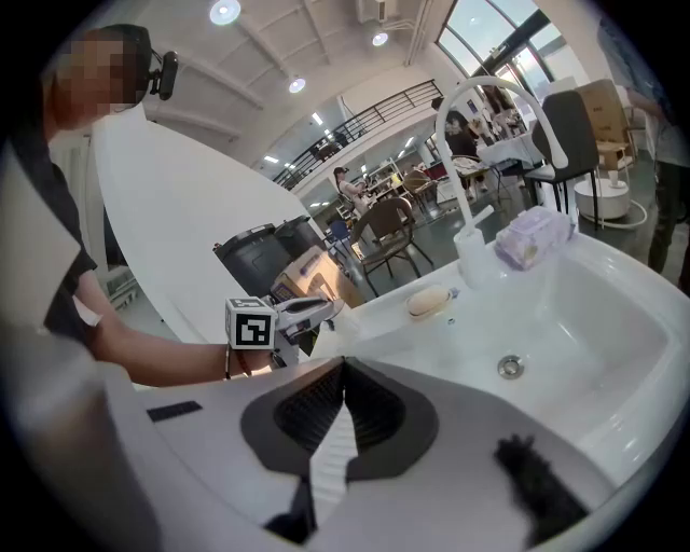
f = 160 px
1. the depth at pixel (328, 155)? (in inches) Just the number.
197.4
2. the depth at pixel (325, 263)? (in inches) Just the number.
49.8
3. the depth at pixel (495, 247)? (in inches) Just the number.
11.8
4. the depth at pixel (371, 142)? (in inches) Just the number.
179.6
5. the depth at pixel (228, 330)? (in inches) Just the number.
8.7
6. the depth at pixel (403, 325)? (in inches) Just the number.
13.3
